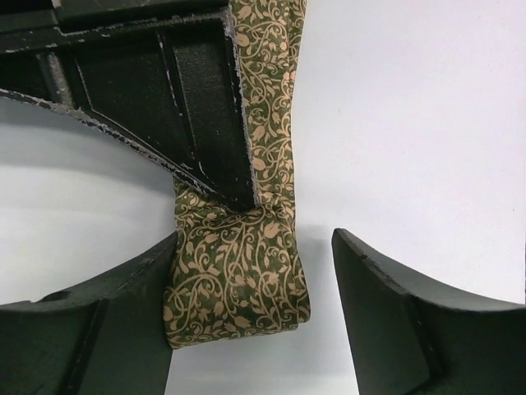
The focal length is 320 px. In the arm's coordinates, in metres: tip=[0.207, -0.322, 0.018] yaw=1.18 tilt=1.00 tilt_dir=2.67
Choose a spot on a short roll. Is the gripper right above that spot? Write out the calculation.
Short roll: pixel (238, 288)
Where the gripper would land: (261, 238)
Gap right in the picture ≈ -0.012 m
Gap up in the picture ≈ -0.019 m
Picture right, in the arm's axes = (cos(yaw), sin(yaw)) = (cos(1.18), sin(1.18)) = (0.381, 0.925)
Picture up, in the arm's axes = (-sin(yaw), cos(yaw)) = (-0.925, 0.381)
Move = gap right × picture right + gap up × picture up = -0.012 × (0.381, 0.925) + (-0.019) × (-0.925, 0.381) = (0.013, -0.018) m
Goal = tip + move = (0.207, -0.322) + (0.013, -0.018) = (0.220, -0.340) m
Distance to move = √(0.013² + (-0.018)²) = 0.022 m
Lined up (within 0.02 m)? 0.022 ≥ 0.02, so no
